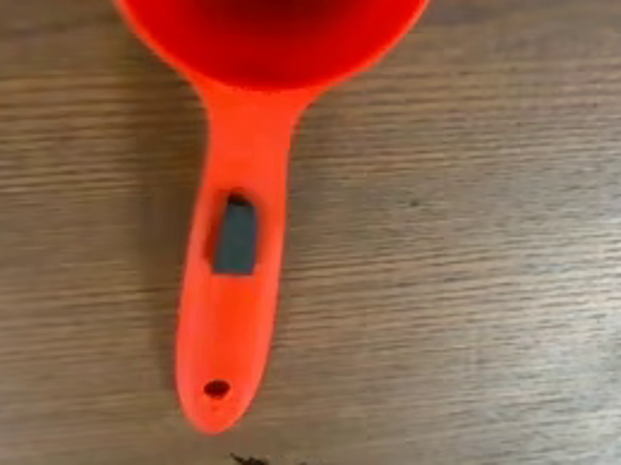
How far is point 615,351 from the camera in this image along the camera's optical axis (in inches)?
8.17

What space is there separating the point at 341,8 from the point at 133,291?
80mm

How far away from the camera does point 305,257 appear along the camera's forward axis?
18.2 cm

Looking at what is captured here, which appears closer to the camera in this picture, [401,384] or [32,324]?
[32,324]

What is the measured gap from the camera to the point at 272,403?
0.648 ft

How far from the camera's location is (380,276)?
187 millimetres

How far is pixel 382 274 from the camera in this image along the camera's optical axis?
0.187 m

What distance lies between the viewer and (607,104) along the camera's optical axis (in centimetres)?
17.8

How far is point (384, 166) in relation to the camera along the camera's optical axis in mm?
176

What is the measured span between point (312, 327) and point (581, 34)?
9.0 cm

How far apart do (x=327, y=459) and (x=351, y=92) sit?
0.325ft

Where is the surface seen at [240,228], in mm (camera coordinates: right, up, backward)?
(-14, 1, -153)

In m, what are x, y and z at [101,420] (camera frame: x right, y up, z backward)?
(-0.052, -0.047, -0.192)

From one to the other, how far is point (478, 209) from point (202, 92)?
0.077 meters

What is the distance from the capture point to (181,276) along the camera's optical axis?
17.9 cm

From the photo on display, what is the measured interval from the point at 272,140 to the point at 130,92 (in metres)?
0.035

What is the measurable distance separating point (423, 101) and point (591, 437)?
11.2 cm

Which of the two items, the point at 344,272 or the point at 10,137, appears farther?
the point at 344,272

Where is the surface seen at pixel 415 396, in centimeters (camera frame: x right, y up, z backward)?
(2.7, -4.3, -20.4)

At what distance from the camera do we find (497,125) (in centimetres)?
17.6
